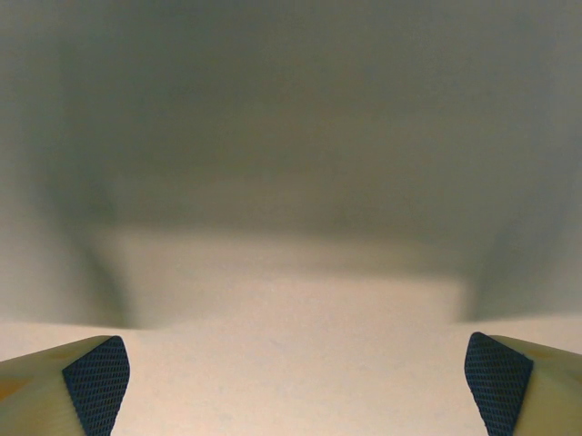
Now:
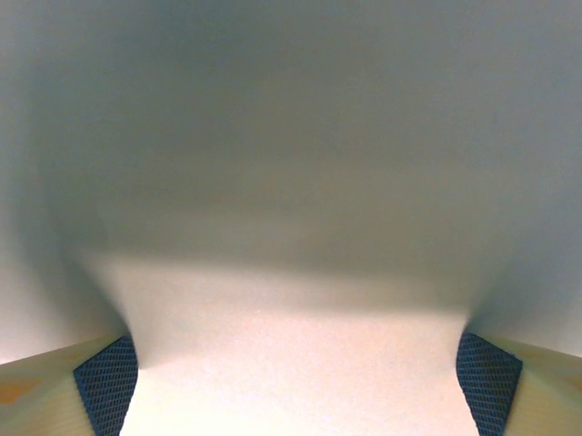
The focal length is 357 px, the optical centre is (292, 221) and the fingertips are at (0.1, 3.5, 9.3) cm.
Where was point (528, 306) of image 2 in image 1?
[524, 271]
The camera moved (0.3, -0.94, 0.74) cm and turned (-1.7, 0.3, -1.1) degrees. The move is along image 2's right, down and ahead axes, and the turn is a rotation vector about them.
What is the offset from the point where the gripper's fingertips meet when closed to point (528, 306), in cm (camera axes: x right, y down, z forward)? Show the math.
Same point in image 1: (524, 271)
Lens distortion: small
Without the rotation = (524, 271) rotated by (1.7, -0.3, 1.1) degrees = (520, 264)
Disparity in y = 264 - 306 = -42 px
Pixels from centre = 264 - 221 = 43 px
Depth = (focal length · move down - pixels from centre · move ahead) / disparity = (357 · (-0.94) - 43 · 0.74) / (-42) = (-335.58 - 31.82) / (-42) = -367.4 / (-42) = 8.7 cm
Right of the camera = (x - centre x) · depth / focal length = (528 - 292) · 8.7 / 357 = 5.8 cm
Down from the camera = (y - centre y) · depth / focal length = (306 - 221) · 8.7 / 357 = 2.1 cm
Offset = (right, down, depth) - fingertips = (5.8, 2.1, 8.7) - (0.1, 3.5, 9.3) = (5.7, -1.4, -0.6) cm
Between the fingers? no
